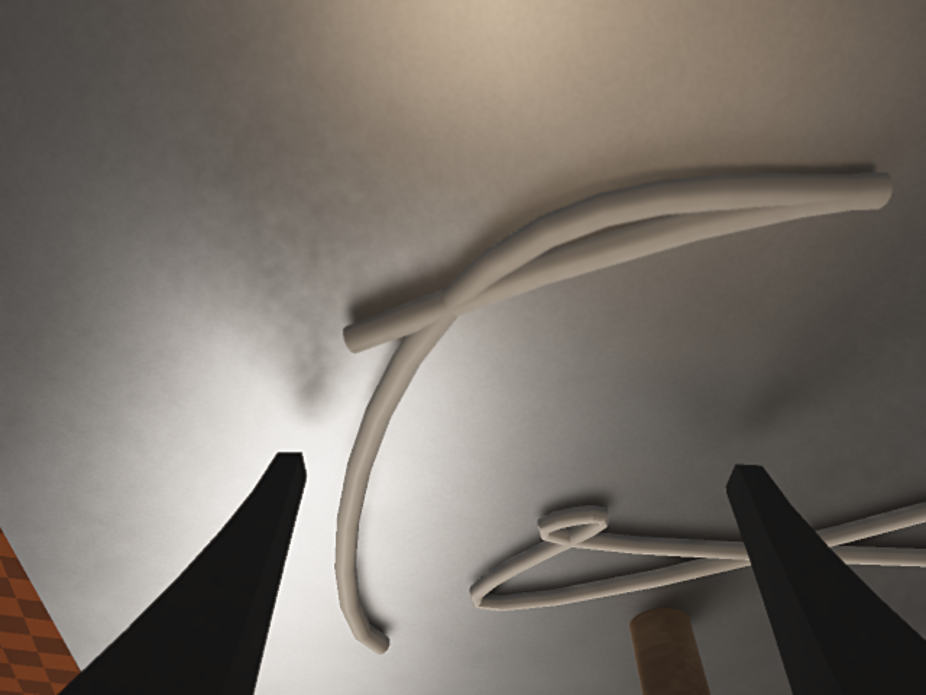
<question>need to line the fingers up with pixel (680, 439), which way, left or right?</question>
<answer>right</answer>
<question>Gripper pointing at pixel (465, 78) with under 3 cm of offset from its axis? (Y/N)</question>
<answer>N</answer>
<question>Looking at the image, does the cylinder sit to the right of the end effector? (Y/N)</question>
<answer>Y</answer>
